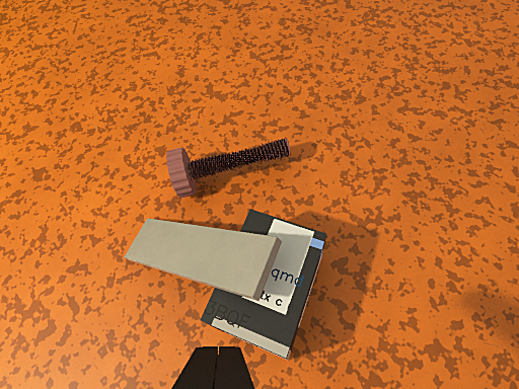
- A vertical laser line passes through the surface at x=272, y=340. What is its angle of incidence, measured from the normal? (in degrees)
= 0
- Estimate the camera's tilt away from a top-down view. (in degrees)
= 29
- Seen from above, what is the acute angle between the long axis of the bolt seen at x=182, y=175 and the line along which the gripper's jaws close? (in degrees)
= 12
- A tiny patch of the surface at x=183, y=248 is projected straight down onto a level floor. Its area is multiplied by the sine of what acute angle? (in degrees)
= 62
